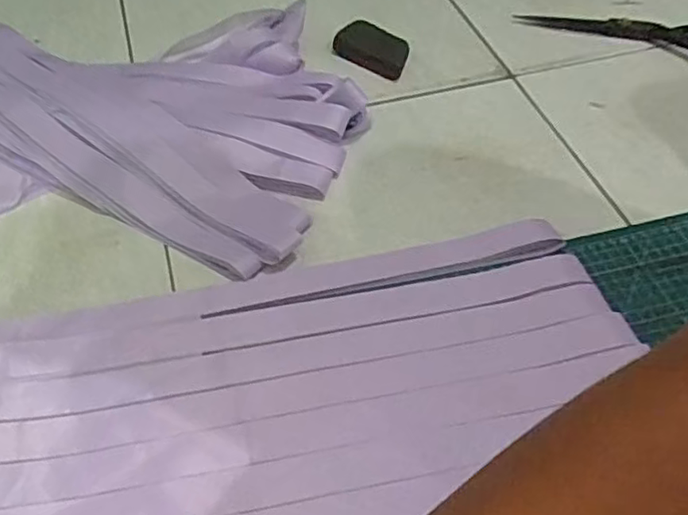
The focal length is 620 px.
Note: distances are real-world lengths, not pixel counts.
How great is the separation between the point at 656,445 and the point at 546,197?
0.420m

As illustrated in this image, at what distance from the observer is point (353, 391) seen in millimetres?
446

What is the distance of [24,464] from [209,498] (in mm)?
126

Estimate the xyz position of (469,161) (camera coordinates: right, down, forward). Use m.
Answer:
(0.119, -0.092, 0.615)

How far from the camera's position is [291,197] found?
0.565m

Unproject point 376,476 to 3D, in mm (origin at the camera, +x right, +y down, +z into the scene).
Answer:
(21, 144, 409)

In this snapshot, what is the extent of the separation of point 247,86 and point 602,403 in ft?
1.633

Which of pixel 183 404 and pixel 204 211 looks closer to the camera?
pixel 183 404

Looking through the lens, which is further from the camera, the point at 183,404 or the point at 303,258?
the point at 303,258

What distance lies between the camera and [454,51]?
71.3cm

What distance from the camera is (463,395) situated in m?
0.450

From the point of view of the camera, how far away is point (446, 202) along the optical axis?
0.587m

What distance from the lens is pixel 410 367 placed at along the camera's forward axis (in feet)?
1.514

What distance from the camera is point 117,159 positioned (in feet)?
1.807

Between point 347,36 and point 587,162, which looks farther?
point 347,36

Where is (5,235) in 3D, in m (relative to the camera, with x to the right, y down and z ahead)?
(-0.301, -0.020, 0.526)

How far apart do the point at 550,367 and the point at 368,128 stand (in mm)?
290

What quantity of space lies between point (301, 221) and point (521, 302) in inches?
7.63

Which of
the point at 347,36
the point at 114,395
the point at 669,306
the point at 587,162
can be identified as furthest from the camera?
the point at 347,36

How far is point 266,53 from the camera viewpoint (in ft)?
2.172

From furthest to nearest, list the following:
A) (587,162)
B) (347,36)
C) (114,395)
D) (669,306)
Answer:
(347,36), (587,162), (669,306), (114,395)

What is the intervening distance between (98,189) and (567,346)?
1.352 ft

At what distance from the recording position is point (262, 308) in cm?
48.8
